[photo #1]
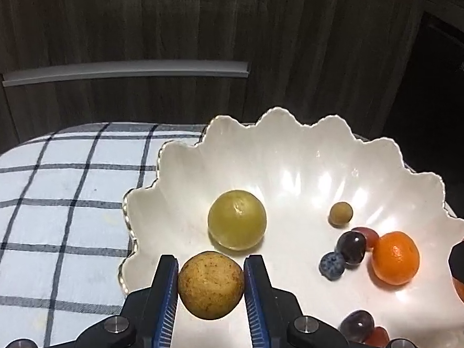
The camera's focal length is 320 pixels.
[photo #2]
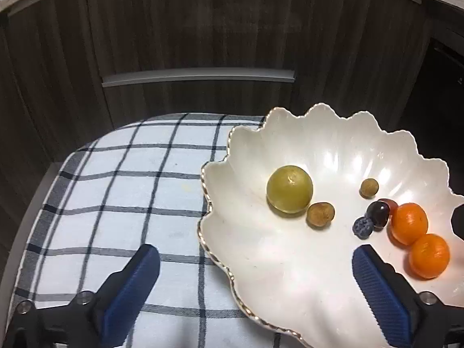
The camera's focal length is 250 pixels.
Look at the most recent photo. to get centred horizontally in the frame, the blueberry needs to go left.
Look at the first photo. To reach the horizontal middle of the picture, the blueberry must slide left.
